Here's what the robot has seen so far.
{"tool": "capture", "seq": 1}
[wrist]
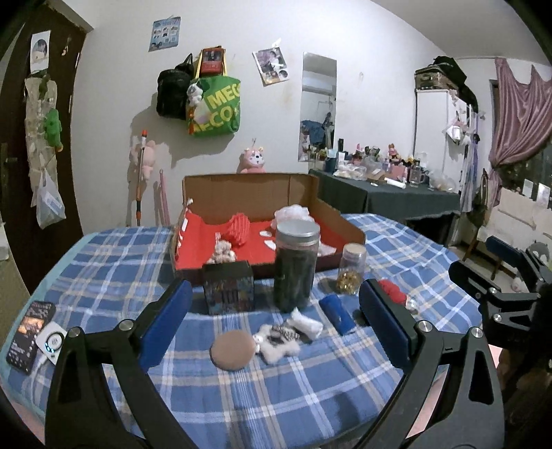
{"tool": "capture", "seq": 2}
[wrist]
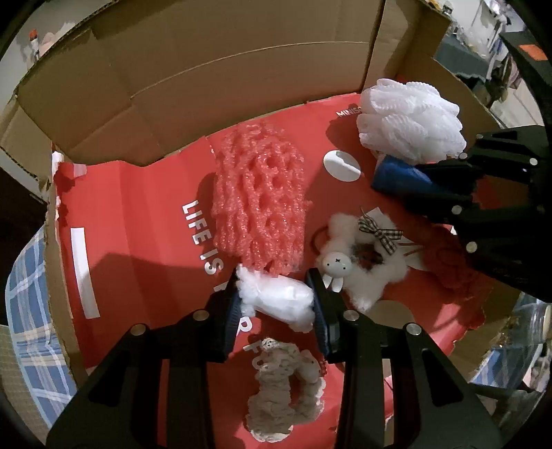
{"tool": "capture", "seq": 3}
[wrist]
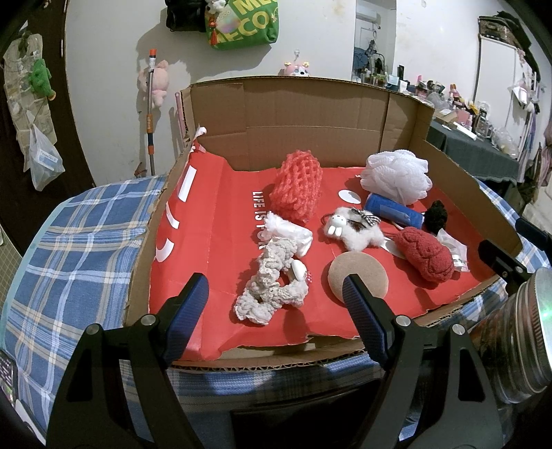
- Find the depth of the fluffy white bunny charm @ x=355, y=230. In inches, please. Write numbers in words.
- eight inches
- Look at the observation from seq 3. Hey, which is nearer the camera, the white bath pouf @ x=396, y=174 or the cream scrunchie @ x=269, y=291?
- the cream scrunchie
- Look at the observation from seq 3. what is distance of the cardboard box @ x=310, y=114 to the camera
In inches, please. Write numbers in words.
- ten inches
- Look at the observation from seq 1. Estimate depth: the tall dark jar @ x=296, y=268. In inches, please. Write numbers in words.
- ten inches
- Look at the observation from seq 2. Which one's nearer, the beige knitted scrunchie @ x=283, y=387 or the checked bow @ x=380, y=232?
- the beige knitted scrunchie
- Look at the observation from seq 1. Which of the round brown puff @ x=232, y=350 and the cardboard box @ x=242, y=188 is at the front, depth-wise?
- the round brown puff
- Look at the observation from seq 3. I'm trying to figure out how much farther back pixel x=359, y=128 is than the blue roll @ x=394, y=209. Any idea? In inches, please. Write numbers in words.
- two inches
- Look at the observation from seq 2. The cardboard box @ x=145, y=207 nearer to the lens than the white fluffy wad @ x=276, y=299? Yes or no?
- no
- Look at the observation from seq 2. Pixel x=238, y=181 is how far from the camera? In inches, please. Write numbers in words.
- four inches
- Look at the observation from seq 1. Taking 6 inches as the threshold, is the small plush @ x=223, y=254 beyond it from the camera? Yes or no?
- yes
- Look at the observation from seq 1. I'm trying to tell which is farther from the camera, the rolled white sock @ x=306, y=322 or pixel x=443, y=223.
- pixel x=443, y=223
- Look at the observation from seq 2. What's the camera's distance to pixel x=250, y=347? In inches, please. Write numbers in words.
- four inches
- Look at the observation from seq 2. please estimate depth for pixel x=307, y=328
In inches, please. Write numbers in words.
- four inches
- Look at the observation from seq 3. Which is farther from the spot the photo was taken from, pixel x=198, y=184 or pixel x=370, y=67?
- pixel x=370, y=67
